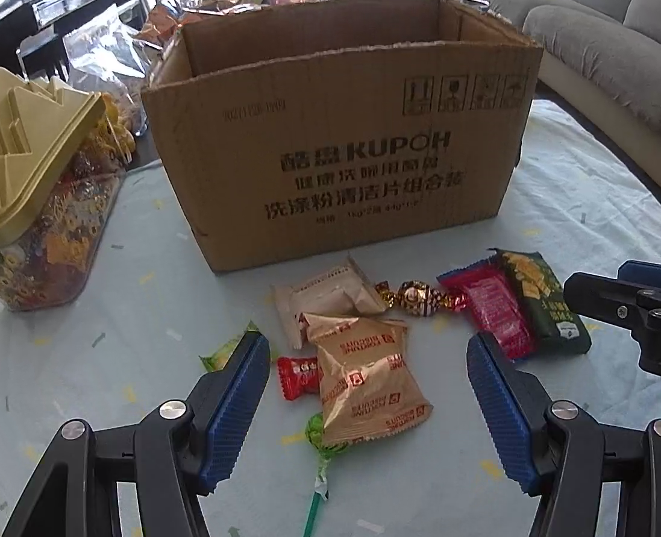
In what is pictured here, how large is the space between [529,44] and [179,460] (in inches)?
9.49

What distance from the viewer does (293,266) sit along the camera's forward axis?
26.8 centimetres

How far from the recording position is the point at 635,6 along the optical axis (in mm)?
819

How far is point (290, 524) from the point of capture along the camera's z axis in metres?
0.161

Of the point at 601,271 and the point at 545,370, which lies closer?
the point at 545,370

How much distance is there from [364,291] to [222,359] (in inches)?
3.72

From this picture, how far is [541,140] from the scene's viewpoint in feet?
1.134

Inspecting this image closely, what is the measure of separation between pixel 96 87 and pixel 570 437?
53.8cm

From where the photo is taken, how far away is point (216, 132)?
0.176m

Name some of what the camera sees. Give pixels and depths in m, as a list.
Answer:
- shiny tan biscuit packet [366, 381]: 0.168 m

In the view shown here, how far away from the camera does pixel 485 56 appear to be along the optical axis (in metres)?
0.163

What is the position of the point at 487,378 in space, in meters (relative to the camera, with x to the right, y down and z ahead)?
(0.043, 0.031, 0.093)

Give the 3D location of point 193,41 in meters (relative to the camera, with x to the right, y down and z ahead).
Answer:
(-0.118, -0.182, 0.248)

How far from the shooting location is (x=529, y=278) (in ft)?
0.699

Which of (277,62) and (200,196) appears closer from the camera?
(277,62)

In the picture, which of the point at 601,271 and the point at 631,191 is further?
the point at 631,191

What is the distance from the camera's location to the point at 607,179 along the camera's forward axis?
29.9cm

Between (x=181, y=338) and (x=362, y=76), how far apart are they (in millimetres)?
199
